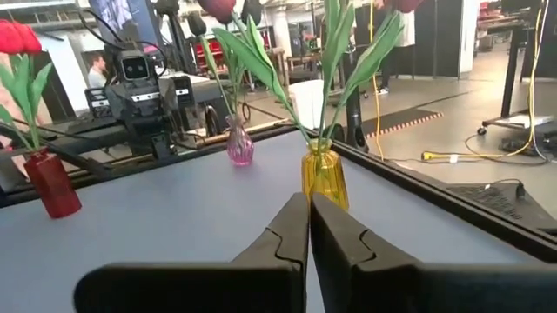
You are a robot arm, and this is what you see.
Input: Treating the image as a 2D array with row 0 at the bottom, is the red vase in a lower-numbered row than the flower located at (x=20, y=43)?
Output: Yes.
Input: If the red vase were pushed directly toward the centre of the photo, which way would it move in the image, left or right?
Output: Right.
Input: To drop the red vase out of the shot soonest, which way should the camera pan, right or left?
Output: Right.
